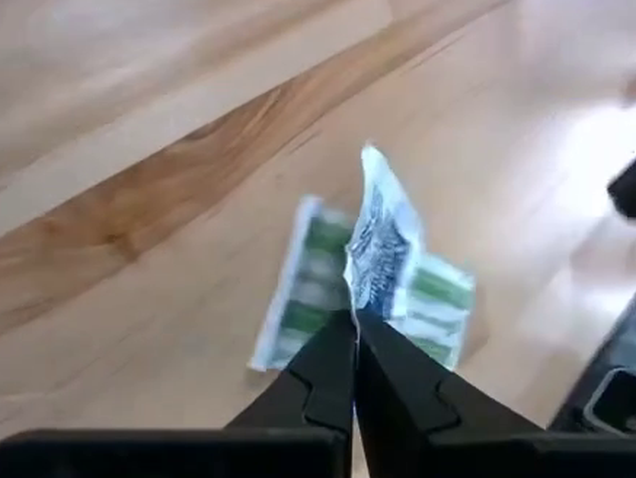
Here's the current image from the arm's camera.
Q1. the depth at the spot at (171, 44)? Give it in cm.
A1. about 8.3 centimeters

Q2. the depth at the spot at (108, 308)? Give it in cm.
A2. about 8.5 centimeters

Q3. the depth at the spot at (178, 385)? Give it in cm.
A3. about 9.8 centimeters

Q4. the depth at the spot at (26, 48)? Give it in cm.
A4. about 6.9 centimeters

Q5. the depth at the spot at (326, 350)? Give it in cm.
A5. about 7.9 centimeters

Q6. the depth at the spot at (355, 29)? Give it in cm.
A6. about 11.0 centimeters

